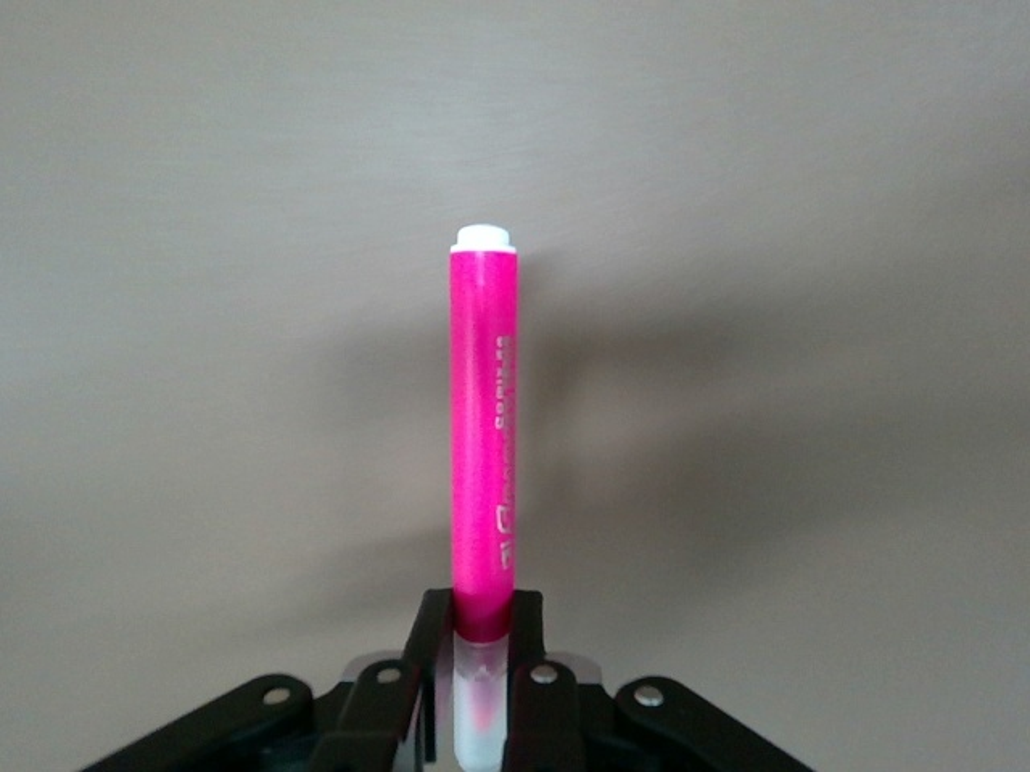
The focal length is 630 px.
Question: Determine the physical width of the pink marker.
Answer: 1.4 centimeters

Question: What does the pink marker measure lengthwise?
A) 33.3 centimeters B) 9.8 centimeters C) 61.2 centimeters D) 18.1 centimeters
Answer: B

